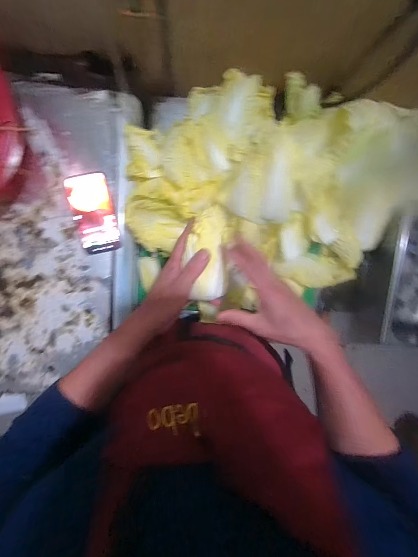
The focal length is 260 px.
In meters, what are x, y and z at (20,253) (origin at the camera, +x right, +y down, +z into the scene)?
(-0.398, -0.054, 0.545)

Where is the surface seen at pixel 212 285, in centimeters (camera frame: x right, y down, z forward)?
(0.4, 1.0, 37.0)

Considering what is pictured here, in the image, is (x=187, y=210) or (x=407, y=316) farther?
(x=407, y=316)

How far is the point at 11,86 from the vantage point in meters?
0.497

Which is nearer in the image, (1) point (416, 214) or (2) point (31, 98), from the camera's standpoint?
(2) point (31, 98)

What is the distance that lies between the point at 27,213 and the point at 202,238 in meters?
0.411

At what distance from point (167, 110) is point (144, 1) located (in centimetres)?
22.1

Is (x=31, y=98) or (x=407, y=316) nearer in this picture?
(x=31, y=98)

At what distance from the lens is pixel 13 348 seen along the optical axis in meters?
0.566

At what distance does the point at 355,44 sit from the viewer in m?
0.430

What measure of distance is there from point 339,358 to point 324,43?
0.542 metres

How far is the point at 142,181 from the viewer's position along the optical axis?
1.773ft

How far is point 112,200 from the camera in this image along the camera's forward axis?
539 millimetres

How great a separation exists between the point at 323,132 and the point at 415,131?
1.058 ft

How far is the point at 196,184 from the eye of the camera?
54.4 cm

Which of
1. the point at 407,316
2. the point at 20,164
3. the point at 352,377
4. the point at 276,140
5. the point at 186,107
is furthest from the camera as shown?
the point at 407,316

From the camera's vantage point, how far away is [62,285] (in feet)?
1.840

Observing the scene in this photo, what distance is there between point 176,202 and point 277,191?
212 mm

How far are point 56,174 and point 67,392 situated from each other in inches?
17.15

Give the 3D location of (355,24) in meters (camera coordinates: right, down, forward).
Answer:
(0.236, -0.410, 0.416)

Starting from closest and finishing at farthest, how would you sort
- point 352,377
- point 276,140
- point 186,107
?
point 352,377 < point 276,140 < point 186,107

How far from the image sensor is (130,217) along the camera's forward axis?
522 millimetres

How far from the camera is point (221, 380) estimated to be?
1.138 ft
